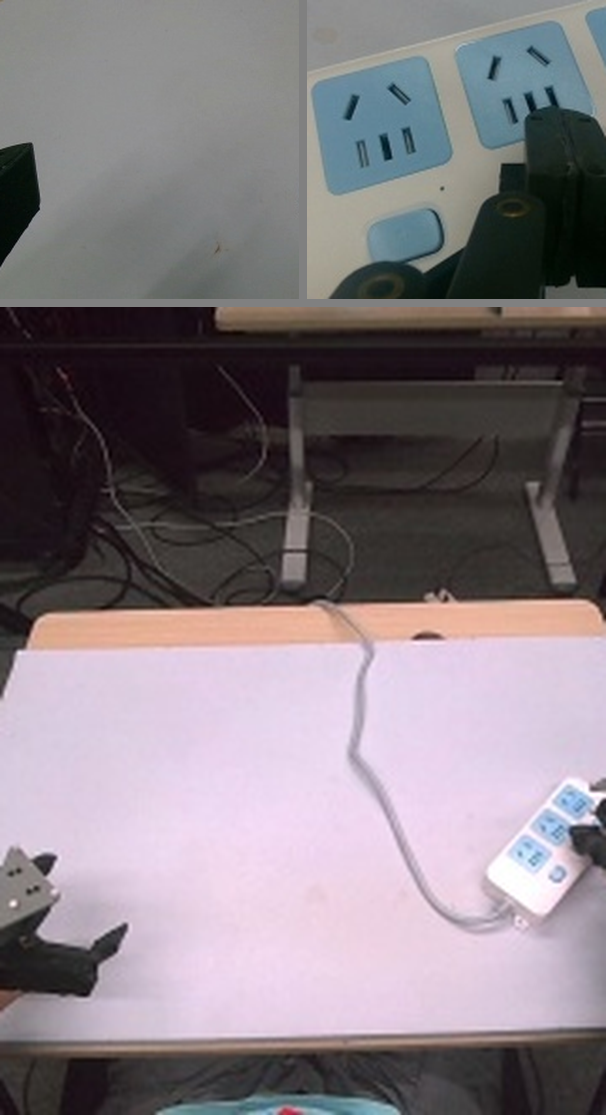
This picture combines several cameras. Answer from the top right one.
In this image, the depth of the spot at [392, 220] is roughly 0.110 metres.
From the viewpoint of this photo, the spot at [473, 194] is 0.110 metres away.
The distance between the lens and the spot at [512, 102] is 0.116 metres.
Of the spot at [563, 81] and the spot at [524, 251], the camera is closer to the spot at [524, 251].
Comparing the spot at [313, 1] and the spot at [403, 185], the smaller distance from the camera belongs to the spot at [403, 185].
